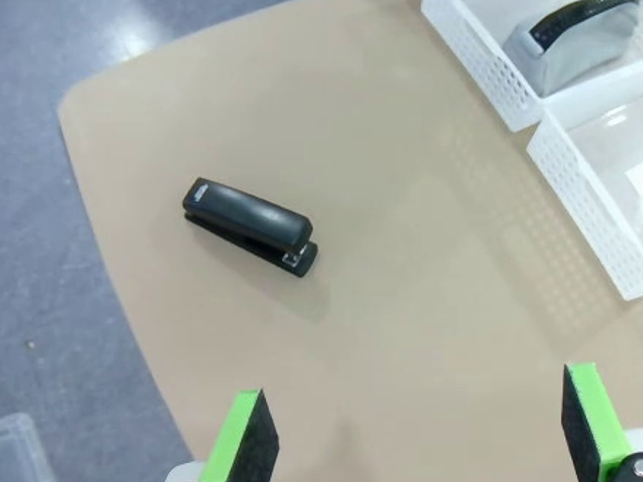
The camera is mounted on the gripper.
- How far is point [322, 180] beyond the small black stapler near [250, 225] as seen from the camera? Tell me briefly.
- Close to 8.0 cm.
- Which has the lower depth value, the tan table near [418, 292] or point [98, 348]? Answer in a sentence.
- That's the tan table near [418, 292].
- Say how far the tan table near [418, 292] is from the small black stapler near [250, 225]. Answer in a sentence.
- I get 16.0 cm.
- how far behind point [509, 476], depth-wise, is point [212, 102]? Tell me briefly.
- Estimated 10.8 cm.
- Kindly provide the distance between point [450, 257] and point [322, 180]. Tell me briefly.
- Somewhere around 13.9 cm.
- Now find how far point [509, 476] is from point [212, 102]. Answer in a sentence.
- It comes to 45.0 cm.
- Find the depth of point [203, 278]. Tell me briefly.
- 45.2 cm, roughly.
